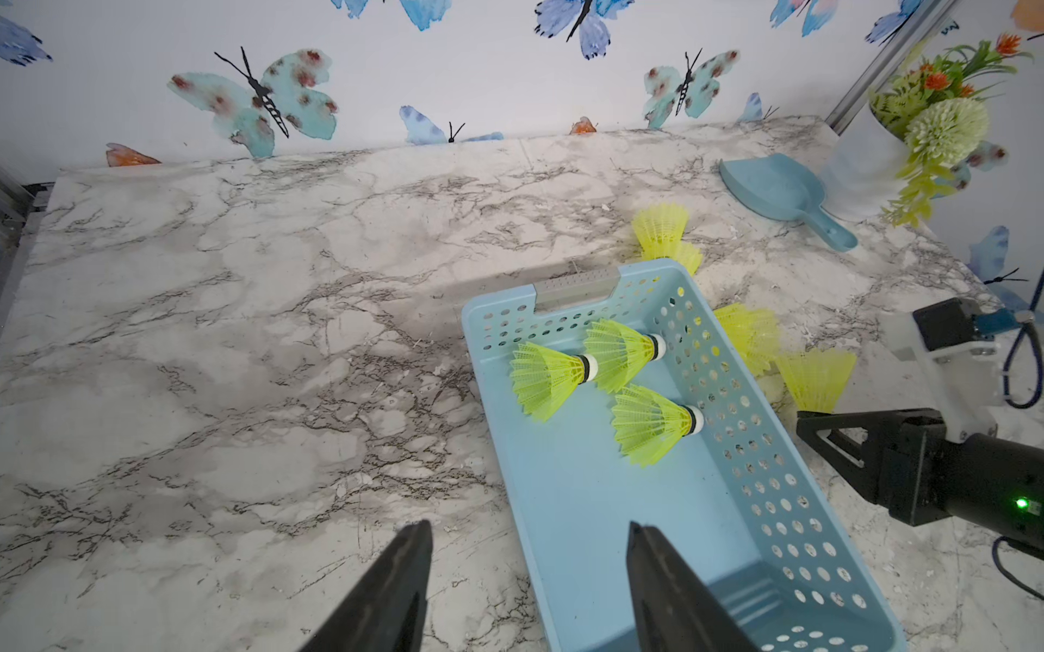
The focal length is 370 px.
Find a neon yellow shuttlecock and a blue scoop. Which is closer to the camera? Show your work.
Neon yellow shuttlecock: pixel (654, 422), depth ≈ 31.9 cm
Blue scoop: pixel (774, 184), depth ≈ 54.1 cm
Comparison: 31.9 < 54.1
Closer to the camera: neon yellow shuttlecock
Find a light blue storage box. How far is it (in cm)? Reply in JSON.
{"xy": [730, 494], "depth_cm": 32.6}
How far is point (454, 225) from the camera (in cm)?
42.6
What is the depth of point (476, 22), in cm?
39.7
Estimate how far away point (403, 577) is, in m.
0.075
